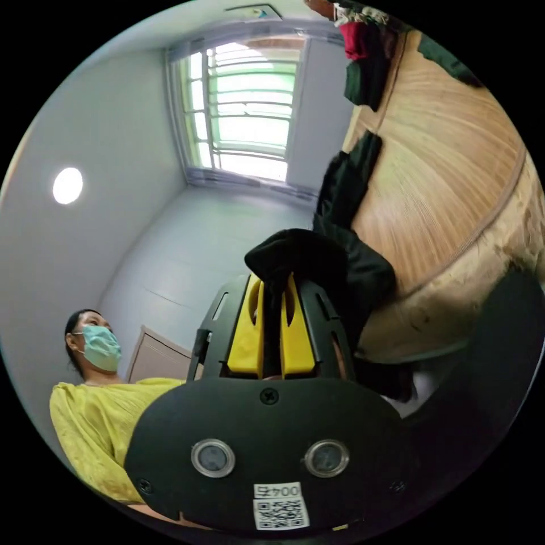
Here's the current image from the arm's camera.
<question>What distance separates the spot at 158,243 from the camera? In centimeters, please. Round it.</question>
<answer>About 200 centimeters.</answer>
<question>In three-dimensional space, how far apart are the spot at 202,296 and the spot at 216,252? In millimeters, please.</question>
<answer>About 603 millimeters.</answer>
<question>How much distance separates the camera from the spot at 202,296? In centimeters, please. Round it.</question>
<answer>About 168 centimeters.</answer>
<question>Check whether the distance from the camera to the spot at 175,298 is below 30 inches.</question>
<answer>No.</answer>
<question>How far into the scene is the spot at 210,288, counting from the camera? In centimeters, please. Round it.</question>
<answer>About 173 centimeters.</answer>
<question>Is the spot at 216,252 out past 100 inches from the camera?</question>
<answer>No.</answer>
